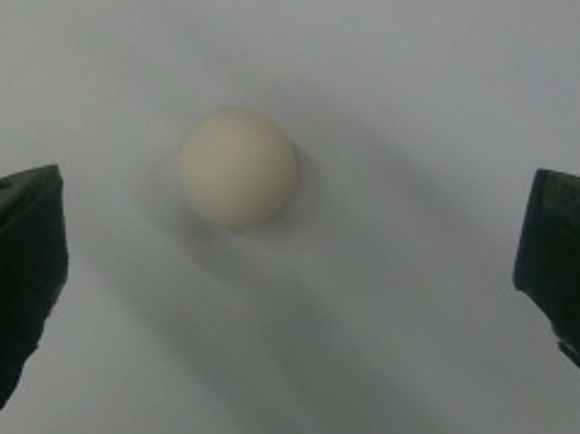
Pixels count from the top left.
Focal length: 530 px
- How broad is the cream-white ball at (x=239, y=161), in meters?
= 0.038
